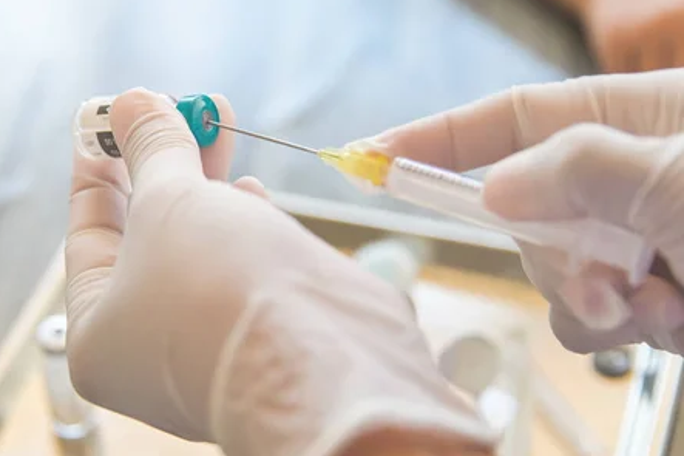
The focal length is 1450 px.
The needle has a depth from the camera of 32.9 cm.
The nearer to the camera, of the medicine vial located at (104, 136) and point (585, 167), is point (585, 167).
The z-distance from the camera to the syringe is 30.5 cm.
